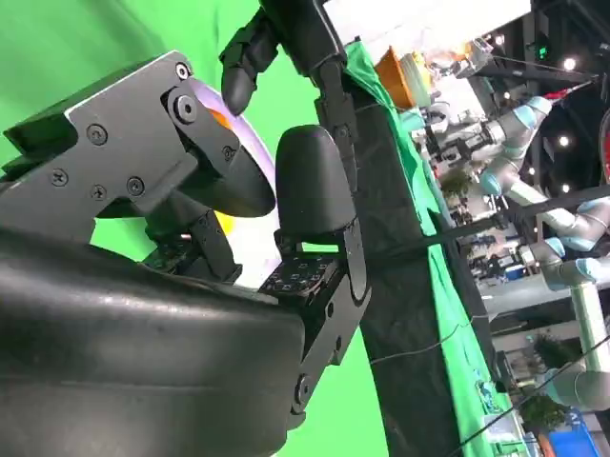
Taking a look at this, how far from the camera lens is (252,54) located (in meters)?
0.283

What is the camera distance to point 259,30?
0.288 metres

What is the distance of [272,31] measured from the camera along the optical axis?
0.965 ft

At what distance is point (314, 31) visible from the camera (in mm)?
275
